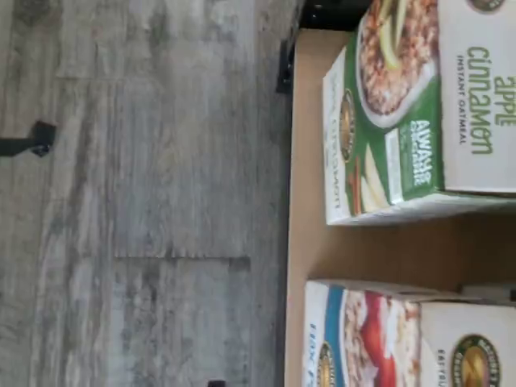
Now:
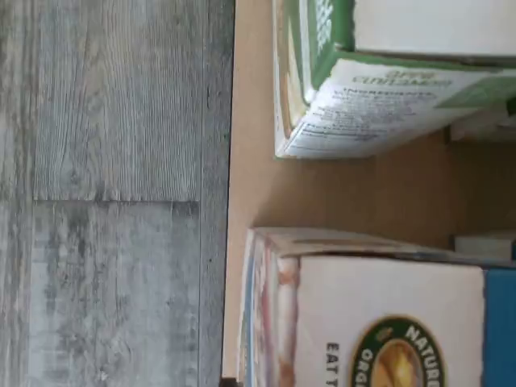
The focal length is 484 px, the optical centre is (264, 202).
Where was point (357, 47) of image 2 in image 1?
[446, 189]
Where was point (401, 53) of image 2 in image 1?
[468, 191]
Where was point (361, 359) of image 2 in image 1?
[456, 358]
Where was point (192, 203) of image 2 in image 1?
[245, 258]
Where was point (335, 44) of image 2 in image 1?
[435, 187]
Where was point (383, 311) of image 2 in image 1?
[466, 332]
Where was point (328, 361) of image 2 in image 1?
[439, 359]
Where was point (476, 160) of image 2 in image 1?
[474, 229]
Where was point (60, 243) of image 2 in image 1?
[135, 293]
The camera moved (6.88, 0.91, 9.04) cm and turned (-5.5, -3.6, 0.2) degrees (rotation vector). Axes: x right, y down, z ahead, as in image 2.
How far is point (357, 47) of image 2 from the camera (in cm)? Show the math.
Same point in image 1: (446, 189)
Lens distortion: small
Corrected for the turn = (446, 189) rotated by (5.5, 3.6, -0.2) degrees = (483, 141)
Disparity in x = 483 - 357 = 126 px
Pixels from centre = 483 - 264 = 219 px
Depth = (focal length * move right - pixels from centre * move ahead) / disparity = (484 * 6.88 - 219 * 9.04) / 126 = (3329.92 - 1979.76) / 126 = 1350.16 / 126 = 10.7 cm
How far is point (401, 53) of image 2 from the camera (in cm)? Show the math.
Same point in image 1: (468, 191)
Lens distortion: small
Corrected for the turn = (468, 191) rotated by (5.5, 3.6, -0.2) degrees = (506, 142)
Disparity in x = 506 - 401 = 105 px
Pixels from centre = 506 - 264 = 242 px
Depth = (focal length * move right - pixels from centre * move ahead) / disparity = (484 * 6.88 - 242 * 9.04) / 105 = (3329.92 - 2187.68) / 105 = 1142.24 / 105 = 10.9 cm
